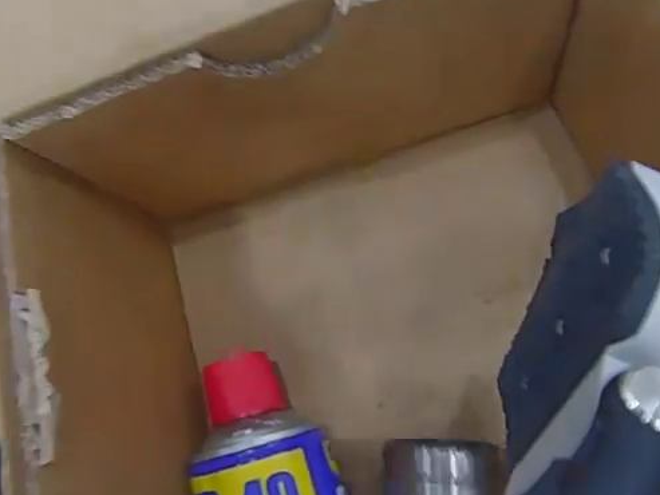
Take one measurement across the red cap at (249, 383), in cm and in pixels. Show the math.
Actual size ≈ 3.3 cm
Endpoints: (205, 396), (278, 376)
Apparent size = √((278 - 205)² + (396 - 376)²) = 76 px
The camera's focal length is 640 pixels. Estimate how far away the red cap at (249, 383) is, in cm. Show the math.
Distance = focal length · actual size / apparent size = 640 · 3.3 / 76 = 27.8 cm
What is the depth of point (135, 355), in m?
0.275
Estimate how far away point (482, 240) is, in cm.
31.3
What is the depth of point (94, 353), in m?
0.243
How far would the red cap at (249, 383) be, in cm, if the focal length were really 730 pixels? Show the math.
Distance = focal length · actual size / apparent size = 730 · 3.3 / 76 = 31.7 cm
